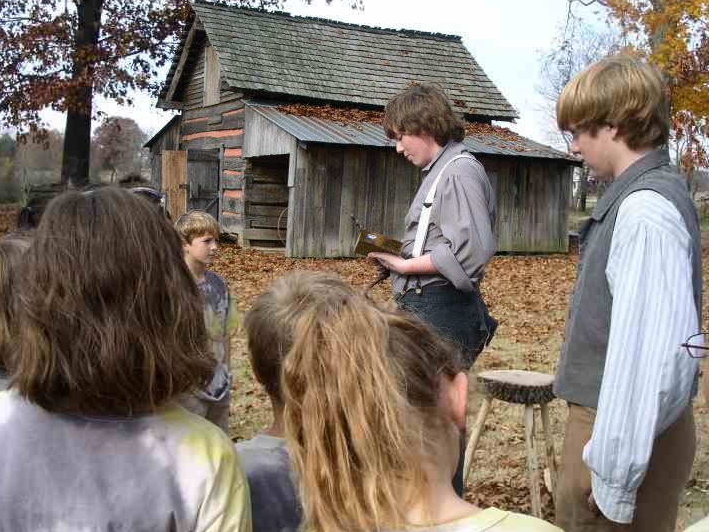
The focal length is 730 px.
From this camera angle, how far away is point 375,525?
1.21 meters

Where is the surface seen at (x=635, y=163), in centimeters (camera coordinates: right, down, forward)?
(84, -31, 219)

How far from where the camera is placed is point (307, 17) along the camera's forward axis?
786 inches

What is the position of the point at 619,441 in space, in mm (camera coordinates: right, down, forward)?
(697, 462, 1923)

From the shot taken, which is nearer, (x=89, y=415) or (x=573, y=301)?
(x=89, y=415)

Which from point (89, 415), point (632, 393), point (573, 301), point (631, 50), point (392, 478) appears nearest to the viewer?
point (392, 478)

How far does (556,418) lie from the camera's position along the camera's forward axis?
220 inches

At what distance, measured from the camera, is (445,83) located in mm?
19815

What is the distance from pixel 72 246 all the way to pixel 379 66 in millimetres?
18732

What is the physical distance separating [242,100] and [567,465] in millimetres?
15654

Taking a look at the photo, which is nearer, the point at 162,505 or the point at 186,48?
the point at 162,505

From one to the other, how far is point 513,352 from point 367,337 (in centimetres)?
690

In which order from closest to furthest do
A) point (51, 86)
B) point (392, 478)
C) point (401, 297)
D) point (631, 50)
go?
1. point (392, 478)
2. point (401, 297)
3. point (631, 50)
4. point (51, 86)

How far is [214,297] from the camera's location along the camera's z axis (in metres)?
3.73

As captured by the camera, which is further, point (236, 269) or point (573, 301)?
point (236, 269)

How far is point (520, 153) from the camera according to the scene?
1720 centimetres

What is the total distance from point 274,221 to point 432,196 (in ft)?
45.7

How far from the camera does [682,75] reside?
1534 centimetres

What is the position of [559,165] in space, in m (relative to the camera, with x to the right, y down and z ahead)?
(5.13, -2.52, 18.37)

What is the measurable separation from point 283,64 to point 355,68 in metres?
2.11

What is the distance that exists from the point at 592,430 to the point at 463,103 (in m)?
18.0

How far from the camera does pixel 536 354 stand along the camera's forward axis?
7.84 m

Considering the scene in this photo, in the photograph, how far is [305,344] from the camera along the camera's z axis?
129cm
